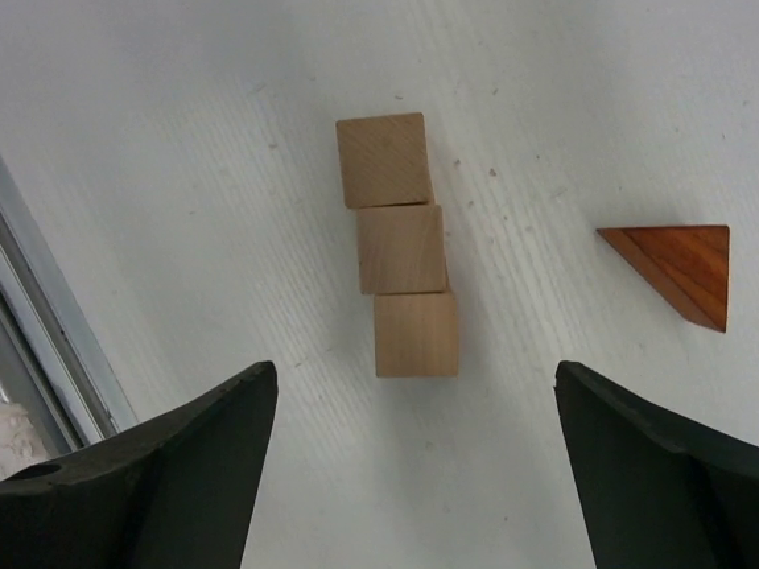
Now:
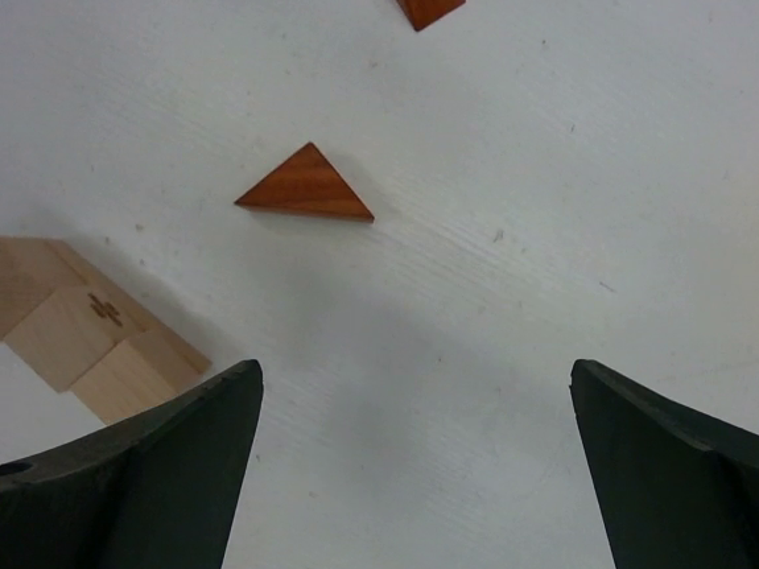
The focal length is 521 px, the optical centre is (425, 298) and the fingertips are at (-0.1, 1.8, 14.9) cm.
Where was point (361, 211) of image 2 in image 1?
[719, 320]
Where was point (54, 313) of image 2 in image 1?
[417, 224]
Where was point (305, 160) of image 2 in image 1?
[711, 238]
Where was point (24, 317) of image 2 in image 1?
[391, 205]
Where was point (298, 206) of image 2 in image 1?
[672, 274]
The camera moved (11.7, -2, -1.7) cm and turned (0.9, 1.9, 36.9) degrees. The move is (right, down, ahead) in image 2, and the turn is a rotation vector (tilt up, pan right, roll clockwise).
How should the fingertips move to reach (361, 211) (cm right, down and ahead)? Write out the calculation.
Same point in image 1: (719, 320)
Lens distortion: small
Without the rotation = (719, 320) rotated by (-0.9, -1.9, -36.9) degrees = (655, 155)
Parallax in x = 655 - 361 = 294 px
Pixels from centre = 655 - 425 = 230 px
Depth = (focal length * move right - pixels from centre * move ahead) / parallax = (521 * 11.7 - 230 * (-1.7)) / 294 = (6095.7 - (-391)) / 294 = 6486.7 / 294 = 22.1 cm
Right of the camera = (x - centre x) * depth / focal length = (361 - 425) * 22.1 / 521 = -2.7 cm
Down from the camera = (y - centre y) * depth / focal length = (211 - 298) * 22.1 / 521 = -3.7 cm
Offset = (right, down, depth) - fingertips = (-2.7, -3.7, 22.1) - (-0.1, 1.8, 14.9) = (-2.6, -5.5, 7.2) cm
Between the fingers? no
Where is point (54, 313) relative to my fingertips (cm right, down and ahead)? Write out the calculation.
Same point in image 1: (417, 224)
Lens distortion: small
Without the rotation = (417, 224) rotated by (-0.9, -1.9, -36.9) degrees = (361, 257)
Parallax in x = 361 - 54 = 307 px
Pixels from centre = 361 - 425 = -64 px
Depth = (focal length * move right - pixels from centre * move ahead) / parallax = (521 * 11.7 - (-64) * (-1.7)) / 307 = (6095.7 - 108.8) / 307 = 5986.9 / 307 = 19.5 cm
Right of the camera ≈ -14.1 cm
Down from the camera ≈ 0.6 cm
Offset = (right, down, depth) - fingertips = (-14.1, 0.6, 19.5) - (-0.1, 1.8, 14.9) = (-14.0, -1.2, 4.6) cm
Between the fingers? no
